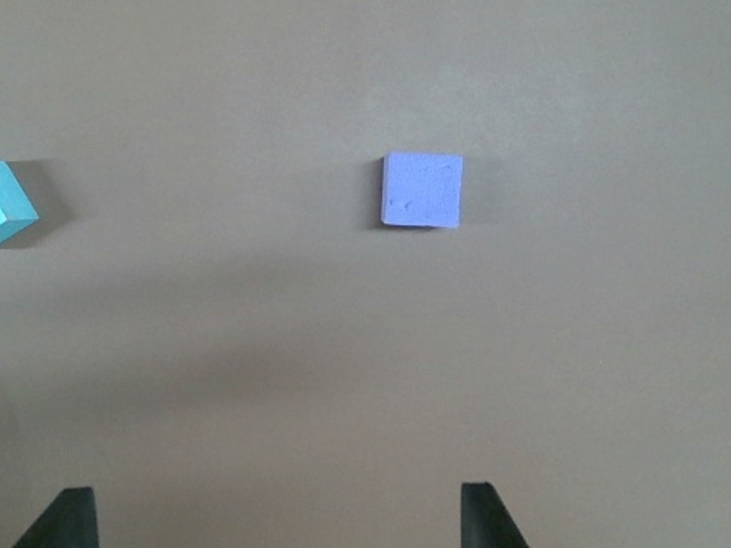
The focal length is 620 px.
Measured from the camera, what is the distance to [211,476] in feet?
1.954

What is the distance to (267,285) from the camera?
575mm

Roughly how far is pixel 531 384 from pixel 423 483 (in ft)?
0.465

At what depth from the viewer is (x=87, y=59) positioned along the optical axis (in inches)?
21.38

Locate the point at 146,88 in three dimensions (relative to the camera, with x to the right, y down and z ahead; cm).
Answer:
(-20.0, -16.9, 54.9)

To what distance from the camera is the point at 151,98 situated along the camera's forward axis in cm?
55.0

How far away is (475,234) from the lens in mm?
579

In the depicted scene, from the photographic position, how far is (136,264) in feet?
1.861

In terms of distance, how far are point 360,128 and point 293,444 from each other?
0.306m

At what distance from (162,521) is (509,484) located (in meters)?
0.342

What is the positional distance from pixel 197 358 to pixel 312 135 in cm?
23.6

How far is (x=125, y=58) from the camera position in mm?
545

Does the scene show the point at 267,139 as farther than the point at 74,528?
Yes

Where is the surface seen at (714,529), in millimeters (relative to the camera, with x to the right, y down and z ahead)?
(338, 249, 625)

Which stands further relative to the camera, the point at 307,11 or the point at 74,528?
the point at 307,11

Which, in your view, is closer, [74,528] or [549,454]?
[74,528]

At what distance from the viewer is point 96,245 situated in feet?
1.847
